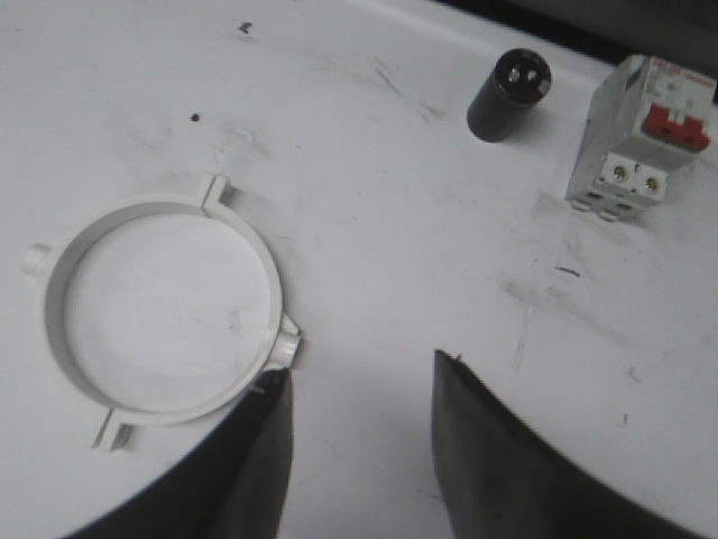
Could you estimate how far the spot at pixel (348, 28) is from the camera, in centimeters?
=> Around 33.9 centimeters.
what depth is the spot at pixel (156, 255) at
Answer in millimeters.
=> The depth is 302 millimeters.
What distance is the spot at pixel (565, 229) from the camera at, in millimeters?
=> Maybe 328 millimeters.
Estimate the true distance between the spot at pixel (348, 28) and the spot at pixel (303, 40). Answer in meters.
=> I'd say 0.029 meters.
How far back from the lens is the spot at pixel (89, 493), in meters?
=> The spot at pixel (89, 493) sits about 0.276 meters away.
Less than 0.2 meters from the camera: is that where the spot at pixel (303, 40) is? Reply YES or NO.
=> NO
